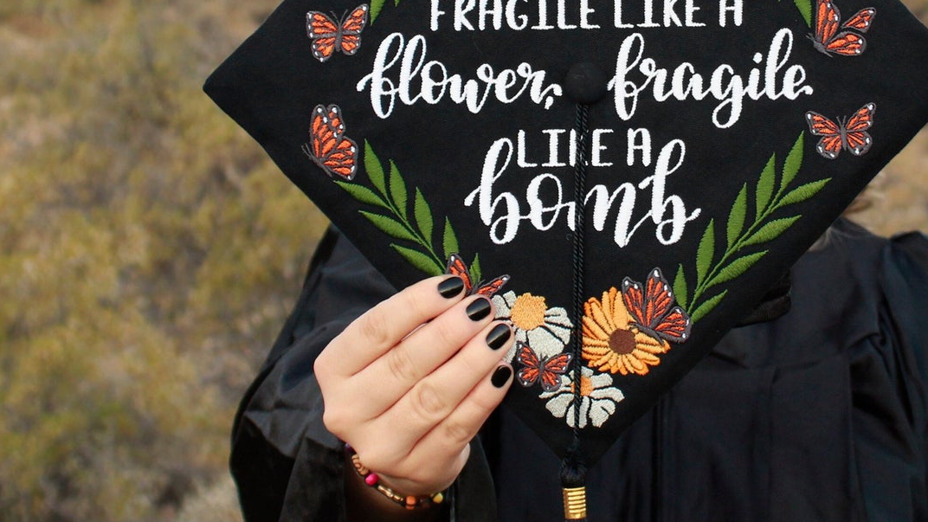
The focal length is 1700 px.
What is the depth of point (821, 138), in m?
0.765
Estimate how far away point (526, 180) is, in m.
0.768
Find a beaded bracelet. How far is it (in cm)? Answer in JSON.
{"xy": [389, 489], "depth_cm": 74.2}
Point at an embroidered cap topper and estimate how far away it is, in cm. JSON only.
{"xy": [588, 73], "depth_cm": 76.3}
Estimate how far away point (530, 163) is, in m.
0.769
